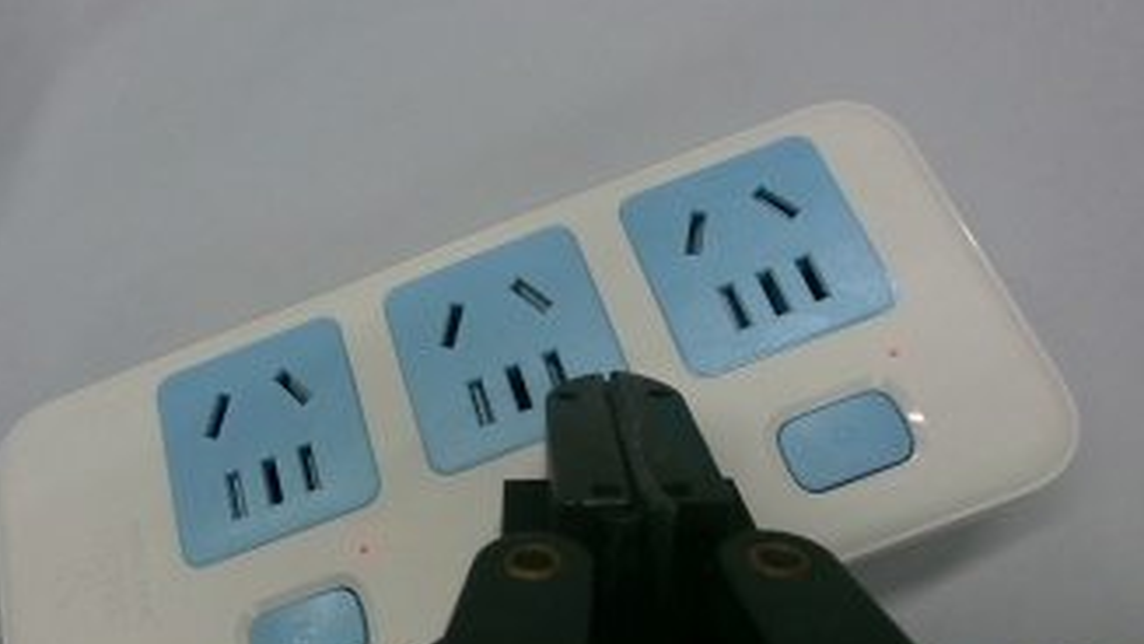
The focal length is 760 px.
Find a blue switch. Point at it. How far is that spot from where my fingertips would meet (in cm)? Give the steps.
Where the fingertips would meet: pixel (610, 436), depth ~ 11.4 cm
Blue switch: pixel (841, 442), depth ~ 10.9 cm
Ahead = object depth - fingertip depth = 10.9 - 11.4 = -0.5 cm
Right of the fingertips ~ 3.3 cm
Down from the fingertips ~ 0.1 cm
Total distance = sqrt(ahead**2 + right**2 + down**2) = sqrt((-0.5)**2 + 3.3**2 + 0.1**2) = 3.3 cm
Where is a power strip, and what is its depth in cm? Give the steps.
Pixel: (250, 495)
Edge pixels: (10, 642), (992, 273)
Size in pixels = sqrt((992 - 10)**2 + (642 - 273)**2) = 1049 px
Physical size ~ 16.3 cm
Depth = focal length * physical size / size in pixels = 760 * 16.3 / 1049 = 11.8 cm
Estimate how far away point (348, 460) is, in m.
0.119
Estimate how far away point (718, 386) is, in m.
0.114
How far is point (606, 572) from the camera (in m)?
0.076
